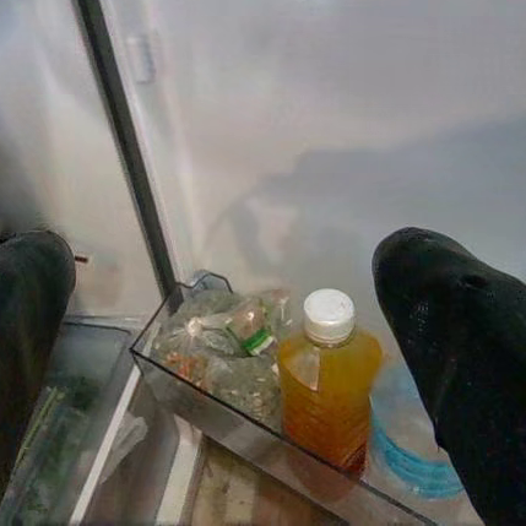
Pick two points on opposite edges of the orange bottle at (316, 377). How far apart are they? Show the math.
True size ≈ 5.9 cm
Edges: (279, 372), (370, 386)
Apparent size = sqrt((370 - 279)^2 + (386 - 372)^2) = 92 px
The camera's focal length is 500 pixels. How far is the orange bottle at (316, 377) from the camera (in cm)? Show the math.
Depth = focal length * true size / apparent size = 500 * 5.9 / 92 = 32.1 cm
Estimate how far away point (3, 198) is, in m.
0.536
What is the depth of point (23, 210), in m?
0.541
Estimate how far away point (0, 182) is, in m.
0.522
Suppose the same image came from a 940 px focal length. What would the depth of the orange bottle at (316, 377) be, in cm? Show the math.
Depth = focal length * true size / apparent size = 940 * 5.9 / 92 = 60.3 cm
